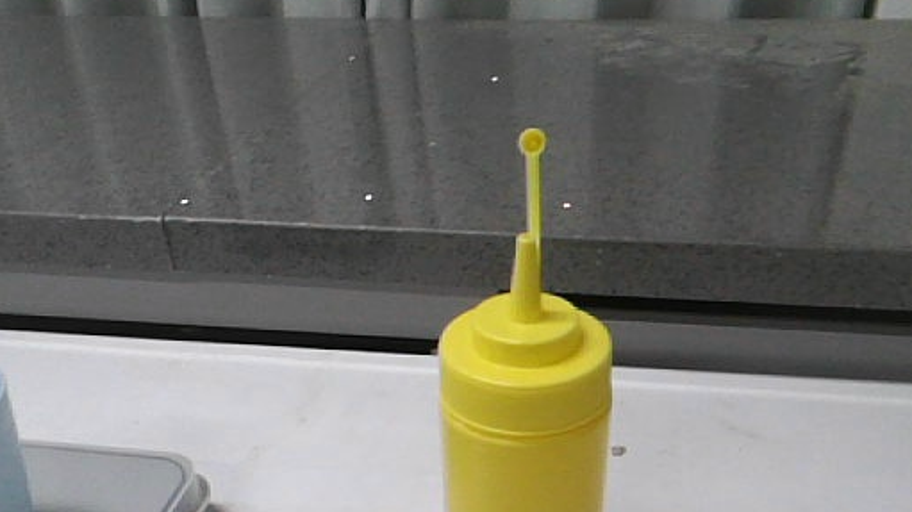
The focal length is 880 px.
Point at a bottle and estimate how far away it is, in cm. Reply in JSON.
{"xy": [527, 357], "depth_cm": 29.4}
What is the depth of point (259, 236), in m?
0.586
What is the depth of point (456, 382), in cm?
29.9
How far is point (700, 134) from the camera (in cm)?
68.8
